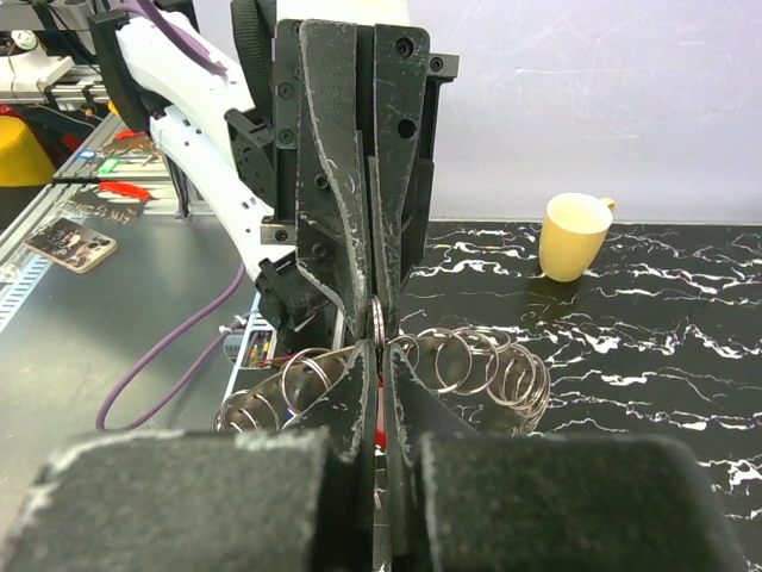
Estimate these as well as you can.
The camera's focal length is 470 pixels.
How wide does the yellow cup at (578, 219) measure in centimeters?
Answer:
7.5
Need depth of the yellow cup at (578, 219) from the camera. I need it in centimeters.
Answer:
60.3
Okay, and how long is the yellow cup at (578, 219) in centimeters?
Answer:
11.9
